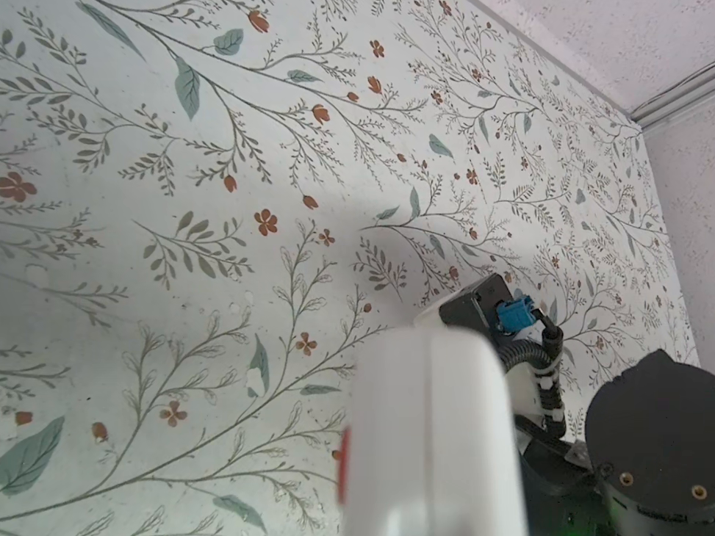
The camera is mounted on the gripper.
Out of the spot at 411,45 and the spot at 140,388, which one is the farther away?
The spot at 411,45 is deeper.
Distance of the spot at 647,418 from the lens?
It's 16.5 cm away.
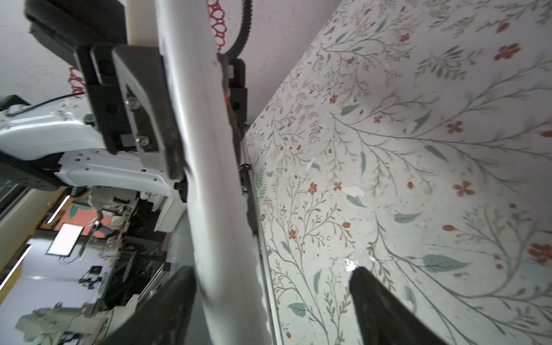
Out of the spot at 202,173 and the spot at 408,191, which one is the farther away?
The spot at 408,191 is deeper.
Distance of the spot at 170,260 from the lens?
It's 73.4 cm away.
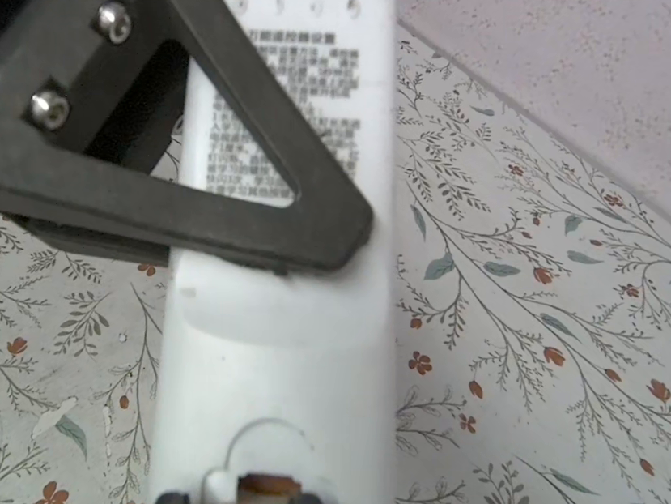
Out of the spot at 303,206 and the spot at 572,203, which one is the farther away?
The spot at 572,203 is deeper.
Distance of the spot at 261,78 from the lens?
It's 10.9 cm away.
